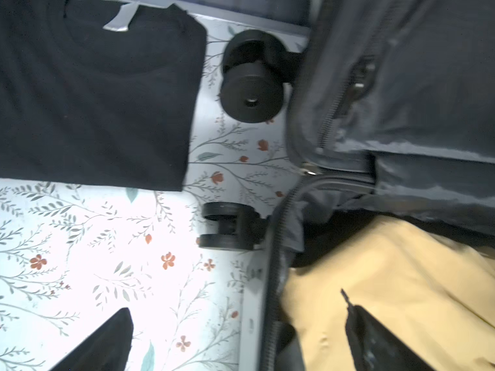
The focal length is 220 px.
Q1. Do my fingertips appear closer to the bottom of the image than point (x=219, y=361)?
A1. no

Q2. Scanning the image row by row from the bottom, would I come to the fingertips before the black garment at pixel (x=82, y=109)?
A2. yes

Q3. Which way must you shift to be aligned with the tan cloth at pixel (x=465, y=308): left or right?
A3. right

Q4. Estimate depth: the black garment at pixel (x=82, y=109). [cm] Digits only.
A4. 24.3

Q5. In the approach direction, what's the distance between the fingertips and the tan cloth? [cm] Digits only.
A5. 6.2

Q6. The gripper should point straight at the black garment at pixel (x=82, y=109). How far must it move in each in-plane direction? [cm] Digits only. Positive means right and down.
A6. (-17.2, -5.8)

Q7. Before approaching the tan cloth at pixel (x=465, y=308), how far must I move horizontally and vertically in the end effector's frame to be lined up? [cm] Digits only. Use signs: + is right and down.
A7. (19.4, 7.7)

